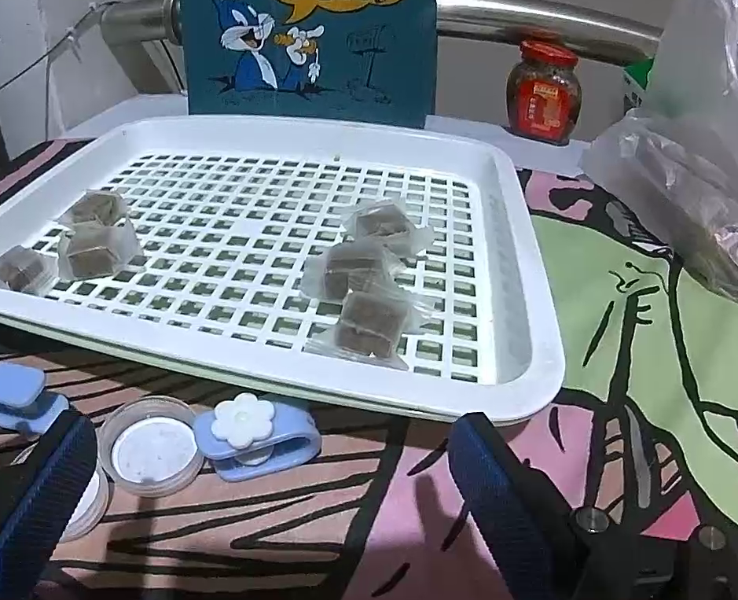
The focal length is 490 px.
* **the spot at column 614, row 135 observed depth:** 0.35 meters.
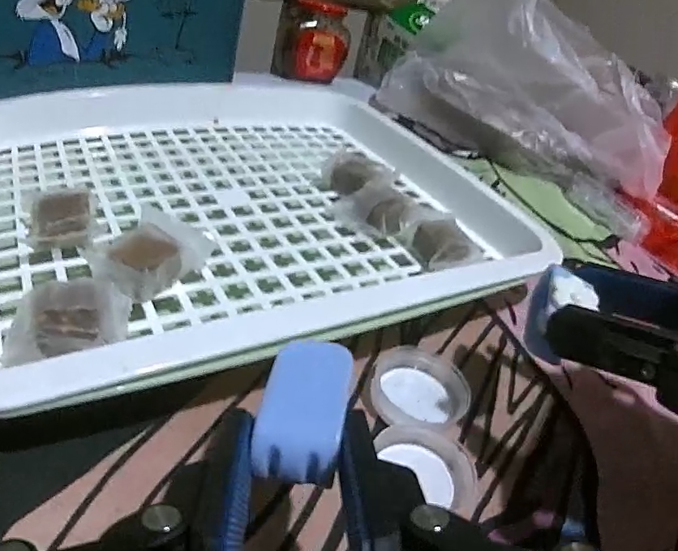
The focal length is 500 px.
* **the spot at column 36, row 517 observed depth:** 0.12 meters.
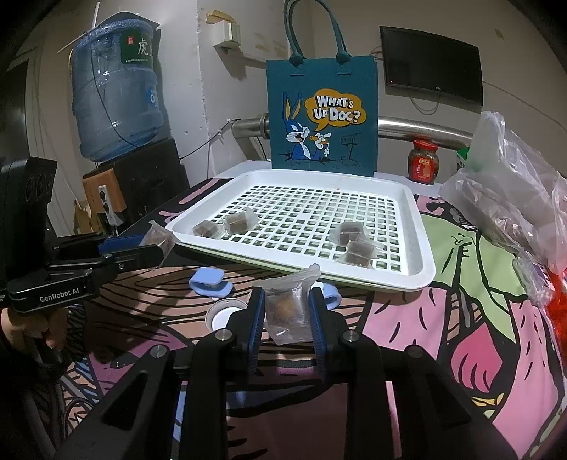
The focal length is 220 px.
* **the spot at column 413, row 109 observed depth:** 1.14 meters.
